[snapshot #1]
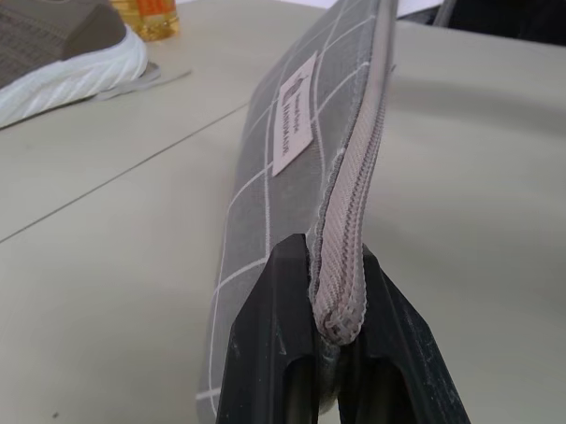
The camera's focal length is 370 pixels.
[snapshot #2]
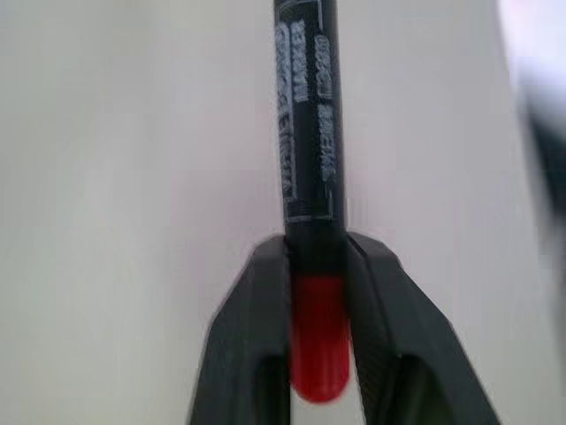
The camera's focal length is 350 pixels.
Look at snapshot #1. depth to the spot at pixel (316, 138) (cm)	11.9
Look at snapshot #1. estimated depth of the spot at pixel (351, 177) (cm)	7.8
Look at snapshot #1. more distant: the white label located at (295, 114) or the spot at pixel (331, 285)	white label located at (295, 114)
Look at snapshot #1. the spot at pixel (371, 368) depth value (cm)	5.7
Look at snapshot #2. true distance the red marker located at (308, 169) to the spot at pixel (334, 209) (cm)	1.2
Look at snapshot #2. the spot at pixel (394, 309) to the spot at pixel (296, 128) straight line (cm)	4.5
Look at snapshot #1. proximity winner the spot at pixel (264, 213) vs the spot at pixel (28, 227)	spot at pixel (264, 213)
